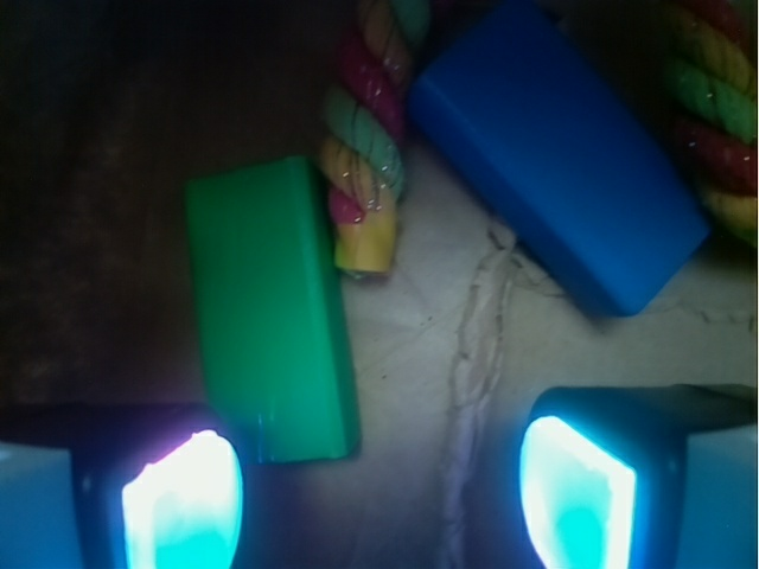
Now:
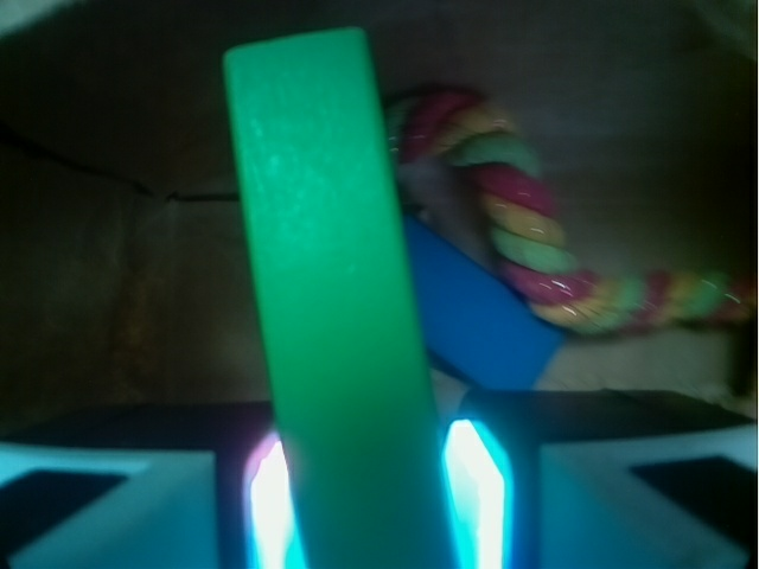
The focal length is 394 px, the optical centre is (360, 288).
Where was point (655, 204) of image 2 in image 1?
out of view
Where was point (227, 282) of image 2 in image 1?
[266, 90]
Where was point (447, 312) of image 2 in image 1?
[586, 167]
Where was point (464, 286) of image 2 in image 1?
[618, 136]
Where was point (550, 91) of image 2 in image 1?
out of view
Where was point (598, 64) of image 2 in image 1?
out of view
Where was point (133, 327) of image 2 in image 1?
[131, 121]
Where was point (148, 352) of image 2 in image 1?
[145, 163]
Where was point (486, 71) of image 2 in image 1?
out of view
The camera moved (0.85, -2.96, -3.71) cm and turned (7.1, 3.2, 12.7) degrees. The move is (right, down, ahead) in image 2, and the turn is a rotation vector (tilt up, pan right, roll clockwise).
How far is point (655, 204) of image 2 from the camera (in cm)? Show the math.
Same point in image 1: out of view, so can't triangulate
Depth ≈ 12.5 cm
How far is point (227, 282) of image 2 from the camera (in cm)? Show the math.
Same point in image 1: (266, 90)
Lens distortion: small
With the camera's turn undone = (266, 90) rotated by (-7.1, -3.2, -12.7) degrees = (213, 171)
Disparity in y = 171 - 282 = -111 px
Pixels from centre = 171 - 288 = -117 px
Depth = (focal length * move down - pixels from centre * move ahead) / disparity = (394 * (-2.96) - (-117) * (-3.71)) / (-111) = (-1166.24 - 434.07) / (-111) = -1600.31 / (-111) = 14.4 cm
